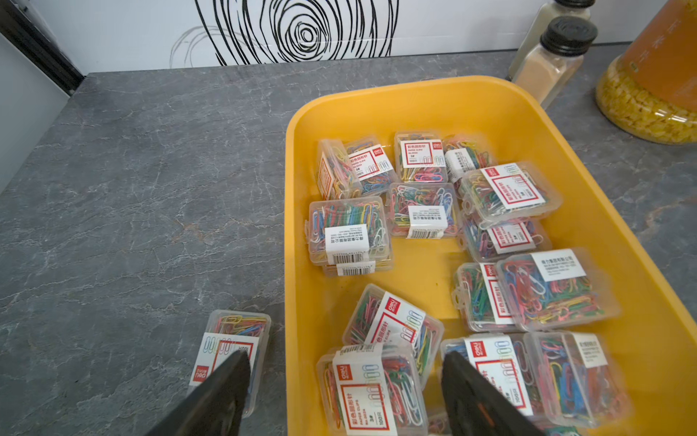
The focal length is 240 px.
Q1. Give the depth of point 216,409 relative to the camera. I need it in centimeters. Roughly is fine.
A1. 7

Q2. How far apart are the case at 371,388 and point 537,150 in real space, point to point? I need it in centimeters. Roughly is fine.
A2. 25

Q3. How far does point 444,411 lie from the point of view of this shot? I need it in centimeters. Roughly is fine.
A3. 18

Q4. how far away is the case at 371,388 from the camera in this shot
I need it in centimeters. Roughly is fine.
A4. 16

